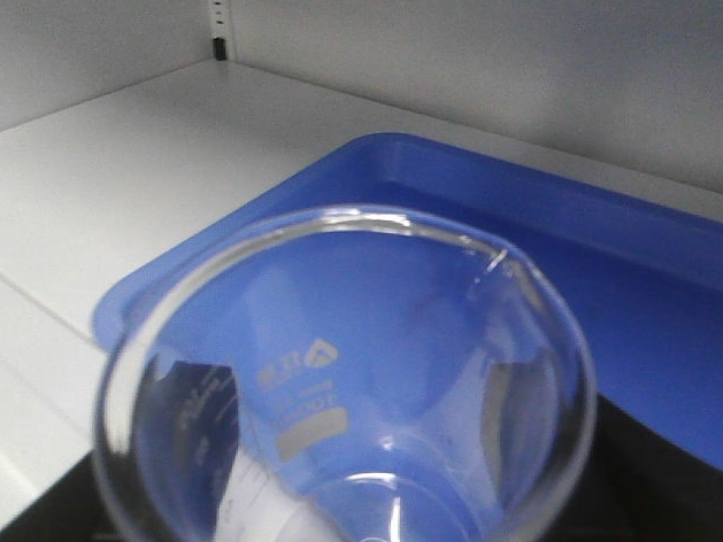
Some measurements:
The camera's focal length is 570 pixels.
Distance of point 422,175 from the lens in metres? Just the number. 0.411
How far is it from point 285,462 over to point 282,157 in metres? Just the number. 0.366
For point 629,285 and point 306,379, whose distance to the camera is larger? point 629,285
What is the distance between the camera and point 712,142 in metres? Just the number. 0.410
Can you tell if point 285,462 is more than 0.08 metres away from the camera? Yes.
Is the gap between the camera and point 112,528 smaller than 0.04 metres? No.
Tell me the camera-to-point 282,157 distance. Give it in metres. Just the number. 0.462
